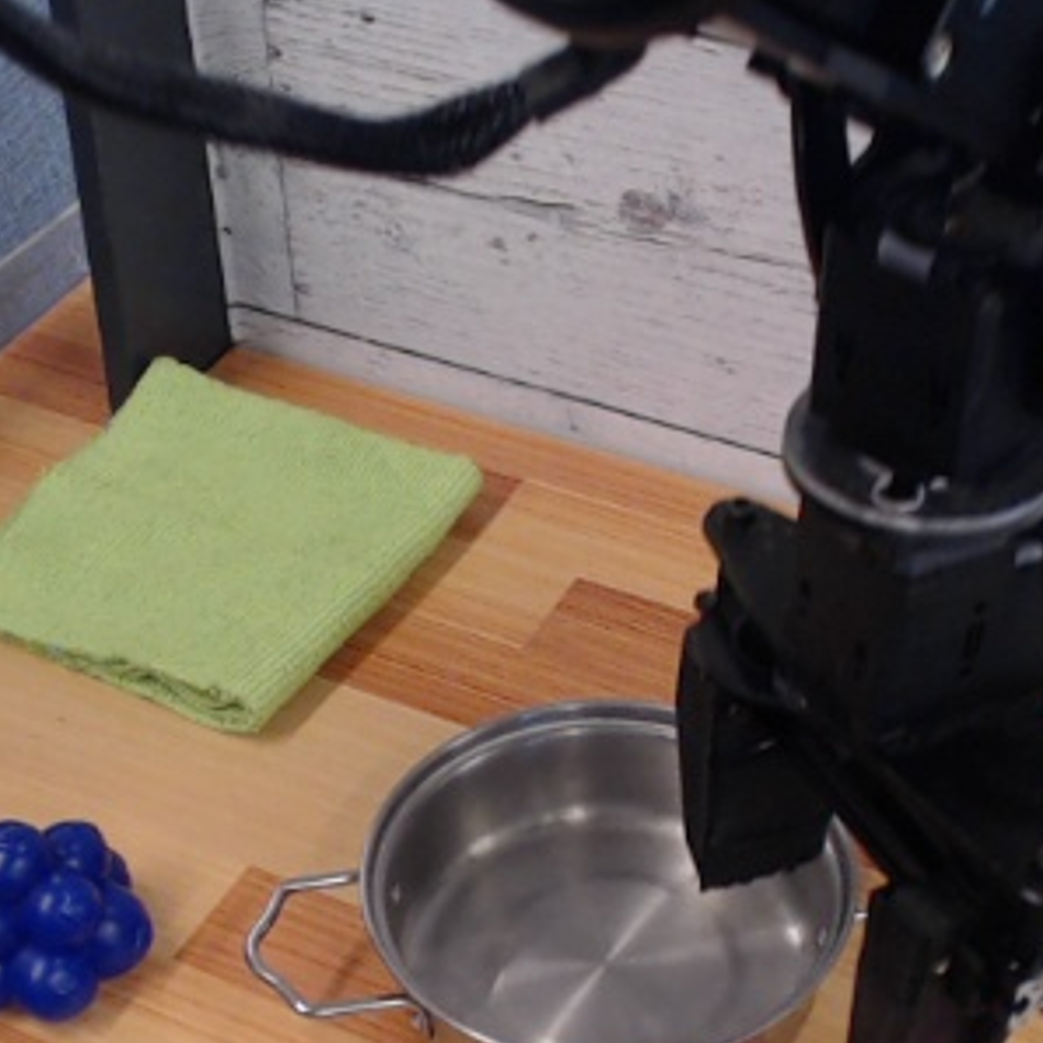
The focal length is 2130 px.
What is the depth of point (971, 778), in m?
0.315
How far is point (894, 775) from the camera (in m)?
0.318
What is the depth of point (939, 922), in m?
0.315
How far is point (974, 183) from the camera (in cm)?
28.3
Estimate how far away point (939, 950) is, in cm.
31.6
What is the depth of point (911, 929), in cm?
31.7
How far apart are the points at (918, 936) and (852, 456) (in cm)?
7.2
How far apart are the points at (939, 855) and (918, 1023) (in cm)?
2.6
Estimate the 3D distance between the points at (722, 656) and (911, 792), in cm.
5.6
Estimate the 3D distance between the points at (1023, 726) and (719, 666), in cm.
5.8
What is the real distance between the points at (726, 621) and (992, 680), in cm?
5.7
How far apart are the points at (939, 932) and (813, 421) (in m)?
0.077
